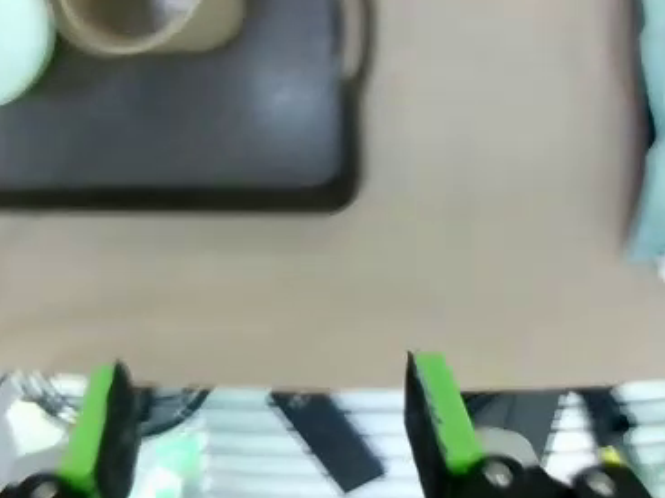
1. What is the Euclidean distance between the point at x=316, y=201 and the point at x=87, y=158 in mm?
Around 191 millimeters.
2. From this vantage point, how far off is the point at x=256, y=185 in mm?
The depth is 504 millimeters.
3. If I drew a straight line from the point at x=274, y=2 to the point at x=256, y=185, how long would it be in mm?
Somewhere around 141 millimeters.
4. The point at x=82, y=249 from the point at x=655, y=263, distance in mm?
Around 480 millimeters, point to point.
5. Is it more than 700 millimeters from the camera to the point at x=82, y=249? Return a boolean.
false
